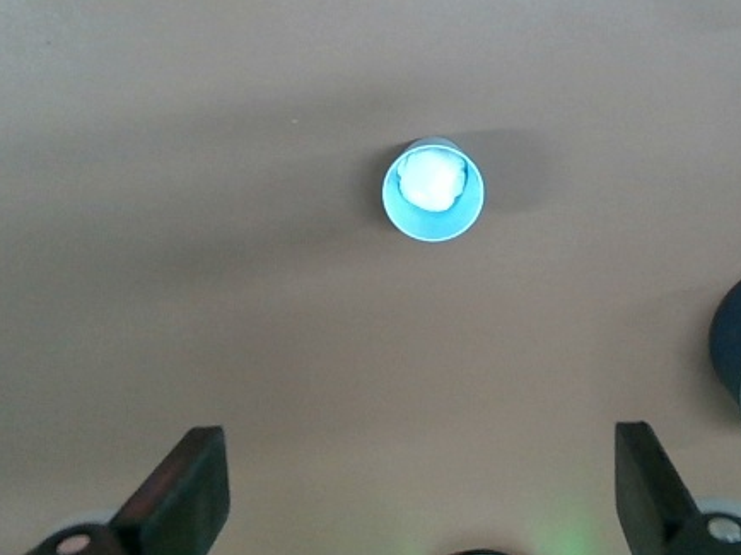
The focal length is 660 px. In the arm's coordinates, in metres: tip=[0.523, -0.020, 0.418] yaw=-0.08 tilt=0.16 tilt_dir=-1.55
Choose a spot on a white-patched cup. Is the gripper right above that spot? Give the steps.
White-patched cup: at (432, 192)
Going straight down, the gripper lands at: (440, 128)
Offset right in the image: about -0.008 m
Offset up in the image: about -0.053 m
Image right, in the arm's axes = (cos(yaw), sin(yaw)) = (cos(-0.08), sin(-0.08)) = (0.997, -0.080)
Image up, in the arm's axes = (-sin(yaw), cos(yaw)) = (0.080, 0.997)
Move = offset right * image right + offset up * image up = -0.008 * (0.997, -0.080) + (-0.053) * (0.080, 0.997) = (-0.012, -0.052) m
Goal = tip + move = (0.523, -0.020) + (-0.012, -0.052) = (0.511, -0.072) m
Distance to move = sqrt((-0.012)^2 + (-0.052)^2) = 0.053 m
Lined up (within 0.02 m)? 0.053 >= 0.02, so no
